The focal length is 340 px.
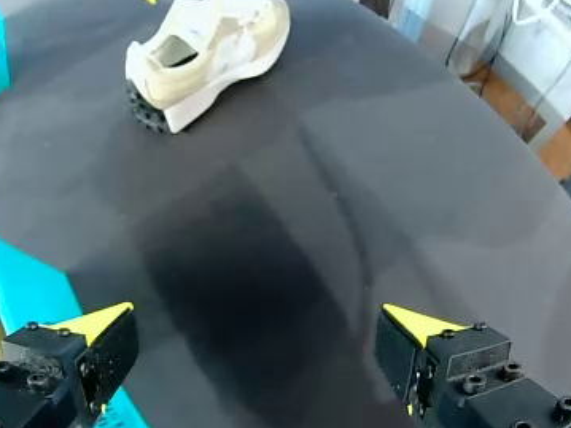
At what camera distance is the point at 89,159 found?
1.266 ft

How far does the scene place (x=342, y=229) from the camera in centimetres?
37.1

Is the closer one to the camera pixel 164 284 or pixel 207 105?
pixel 164 284

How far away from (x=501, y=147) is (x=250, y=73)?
394 millimetres

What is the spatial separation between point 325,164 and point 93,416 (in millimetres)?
368

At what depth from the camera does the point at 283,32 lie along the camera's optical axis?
43.9 centimetres

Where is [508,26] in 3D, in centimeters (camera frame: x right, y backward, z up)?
(76.5, -81.1, 59.4)

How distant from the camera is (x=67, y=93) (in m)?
0.43

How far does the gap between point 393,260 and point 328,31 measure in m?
0.39

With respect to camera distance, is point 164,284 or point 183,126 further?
point 183,126

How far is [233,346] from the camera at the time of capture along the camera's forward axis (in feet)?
1.04

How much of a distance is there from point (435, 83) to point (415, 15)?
16.51 inches

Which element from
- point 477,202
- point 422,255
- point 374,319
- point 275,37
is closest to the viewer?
point 374,319

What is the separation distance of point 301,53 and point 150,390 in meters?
0.49

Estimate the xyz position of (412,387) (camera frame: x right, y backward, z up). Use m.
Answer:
(0.037, -0.083, -0.050)

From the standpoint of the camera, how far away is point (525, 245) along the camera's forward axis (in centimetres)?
37.4

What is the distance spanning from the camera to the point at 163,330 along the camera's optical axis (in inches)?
12.45

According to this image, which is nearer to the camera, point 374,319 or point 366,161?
point 374,319

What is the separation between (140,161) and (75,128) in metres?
0.13

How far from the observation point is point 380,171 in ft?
1.32

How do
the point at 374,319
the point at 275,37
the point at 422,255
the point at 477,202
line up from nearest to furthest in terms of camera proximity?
the point at 374,319
the point at 422,255
the point at 477,202
the point at 275,37

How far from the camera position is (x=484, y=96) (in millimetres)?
1111

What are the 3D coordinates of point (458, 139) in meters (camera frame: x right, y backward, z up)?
(0.252, -0.432, 0.102)
